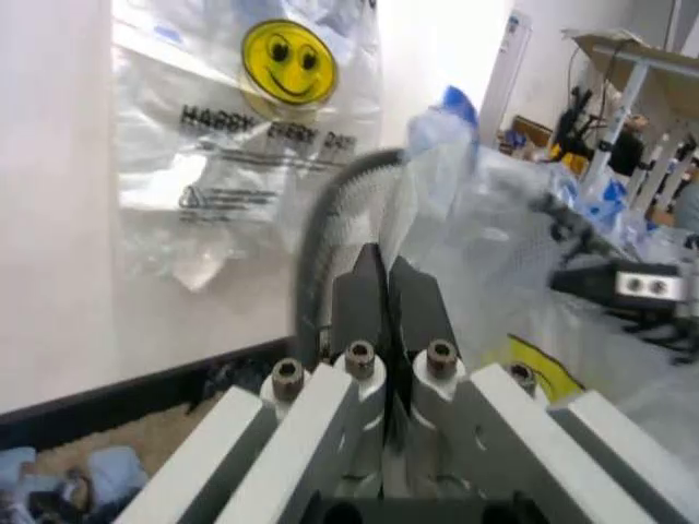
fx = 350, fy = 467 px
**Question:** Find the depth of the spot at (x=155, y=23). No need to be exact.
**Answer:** Roughly 31 cm

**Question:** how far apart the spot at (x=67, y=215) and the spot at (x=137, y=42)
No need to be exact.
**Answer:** Roughly 14 cm

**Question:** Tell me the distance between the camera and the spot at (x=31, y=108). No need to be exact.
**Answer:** Roughly 30 cm

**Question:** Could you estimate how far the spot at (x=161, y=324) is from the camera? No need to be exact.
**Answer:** Roughly 45 cm

